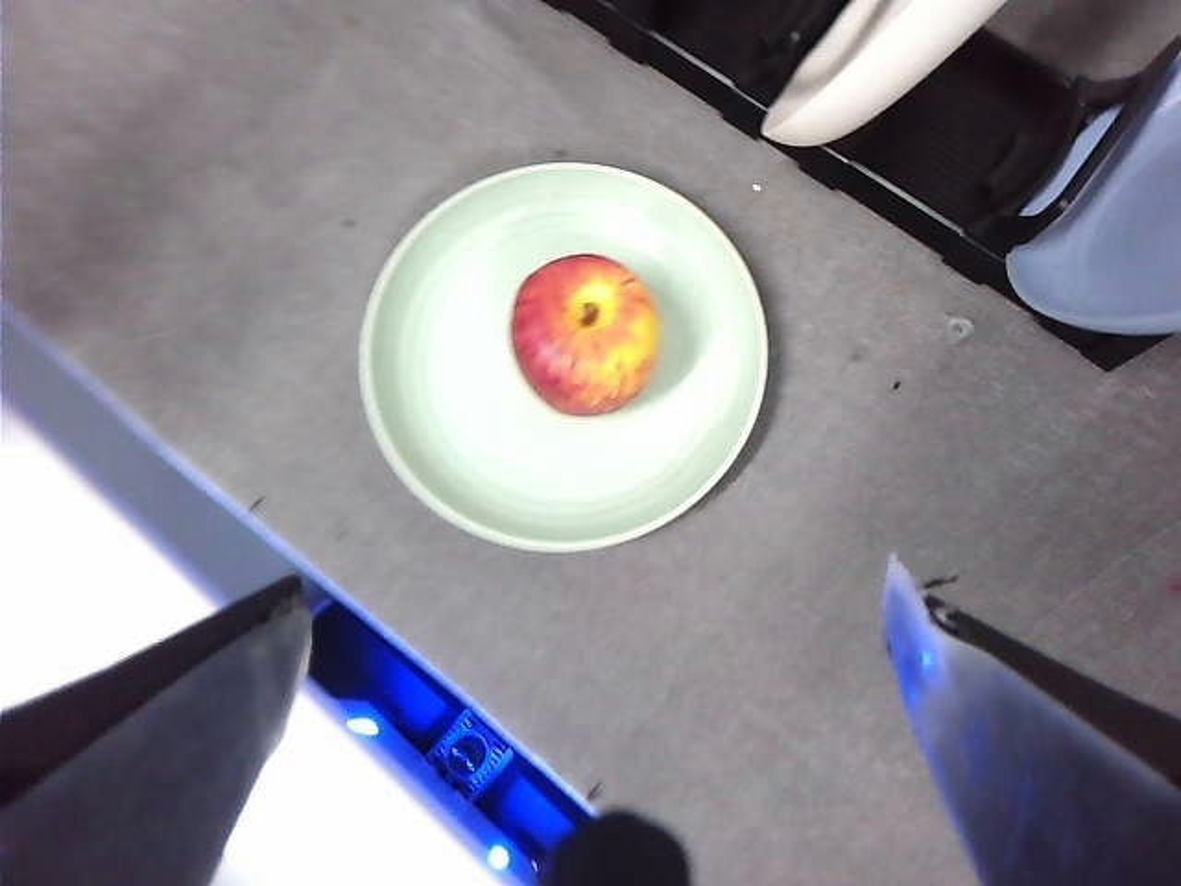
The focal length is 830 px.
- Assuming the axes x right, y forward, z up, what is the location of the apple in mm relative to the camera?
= -9, 361, 55
